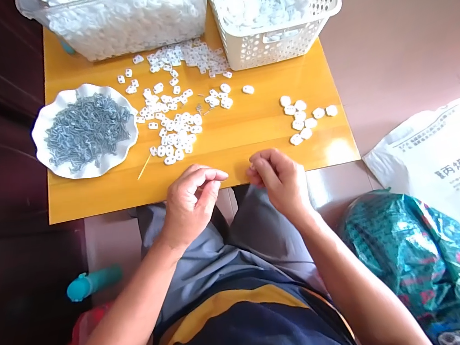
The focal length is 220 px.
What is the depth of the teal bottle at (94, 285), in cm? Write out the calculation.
Opposite edges: (67, 295), (120, 267)
Real span: about 20.0 cm
Span in pixels = sqrt((120 - 67)^2 + (295 - 267)^2) = 60 px
Distance from the camera = focal length * real span / span in pixels = 220 * 20.0 / 60 = 73.3 cm
